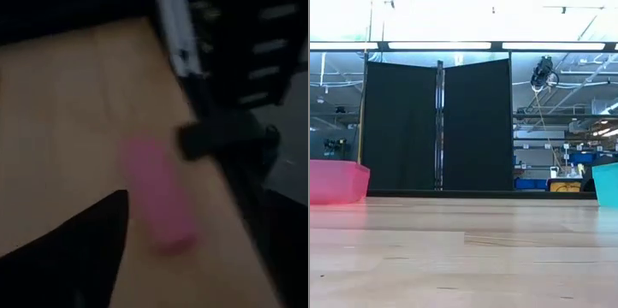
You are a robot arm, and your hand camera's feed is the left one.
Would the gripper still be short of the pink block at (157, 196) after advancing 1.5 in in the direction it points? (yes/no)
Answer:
Yes.
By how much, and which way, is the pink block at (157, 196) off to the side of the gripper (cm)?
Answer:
1.8 cm to the left.
